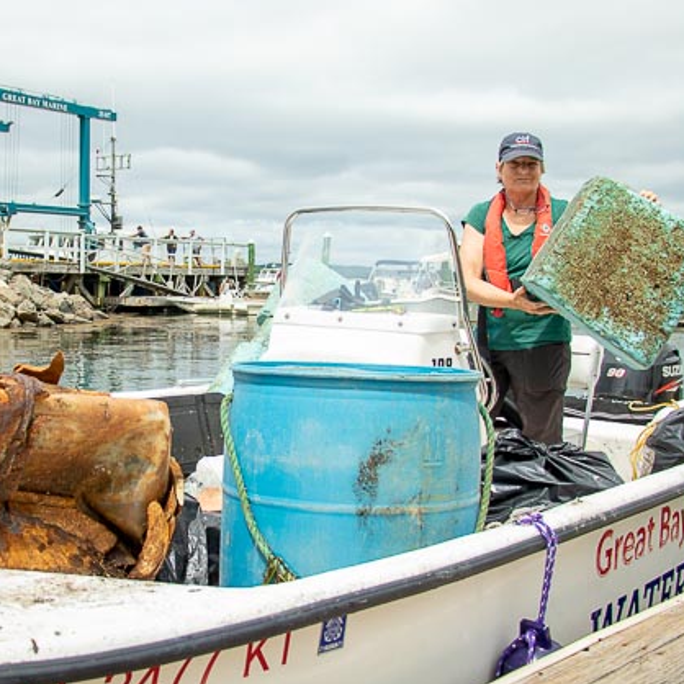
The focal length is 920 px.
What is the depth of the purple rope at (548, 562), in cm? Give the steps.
Endpoints: (525, 512), (547, 627)
Physical size: about 37.7 cm
Apparent size = sqrt((547 - 525)^2 + (627 - 512)^2) = 117 px
Depth = focal length * physical size / apparent size = 920 * 37.7 / 117 = 296.4 cm
